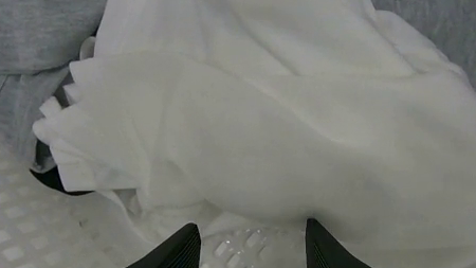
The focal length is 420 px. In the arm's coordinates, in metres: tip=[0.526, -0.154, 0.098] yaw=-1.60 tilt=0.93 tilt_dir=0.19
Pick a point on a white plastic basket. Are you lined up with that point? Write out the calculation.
White plastic basket: at (13, 247)
Spot straight below the gripper: (260, 228)
Gap right in the image ≈ -0.113 m
Gap up in the image ≈ -0.008 m
Image right, in the arm's axes = (cos(yaw), sin(yaw)) = (cos(-1.60), sin(-1.60)) = (-0.029, -1.000)
Image up, in the arm's axes = (-sin(yaw), cos(yaw)) = (1.000, -0.029)
Move = gap right × image right + gap up × image up = -0.113 × (-0.029, -1.000) + (-0.008) × (1.000, -0.029) = (-0.005, 0.113) m
New position = tip + move = (0.526, -0.154) + (-0.005, 0.113) = (0.521, -0.041) m
Length of the move = √((-0.005)² + 0.113²) = 0.113 m
Lined up (within 0.02 m)? 0.113 ≥ 0.02, so no
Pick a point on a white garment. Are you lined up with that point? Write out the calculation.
White garment: at (248, 88)
Spot straight below the gripper: (260, 228)
Gap right in the image ≈ 0.004 m
Gap up in the image ≈ 0.049 m
Image right, in the arm's axes = (cos(yaw), sin(yaw)) = (cos(-1.60), sin(-1.60)) = (-0.029, -1.000)
Image up, in the arm's axes = (-sin(yaw), cos(yaw)) = (1.000, -0.029)
Move = gap right × image right + gap up × image up = 0.004 × (-0.029, -1.000) + 0.049 × (1.000, -0.029) = (0.049, -0.005) m
New position = tip + move = (0.526, -0.154) + (0.049, -0.005) = (0.575, -0.159) m
Length of the move = √(0.049² + (-0.005)²) = 0.049 m
Lined up (within 0.02 m)? 0.049 ≥ 0.02, so no
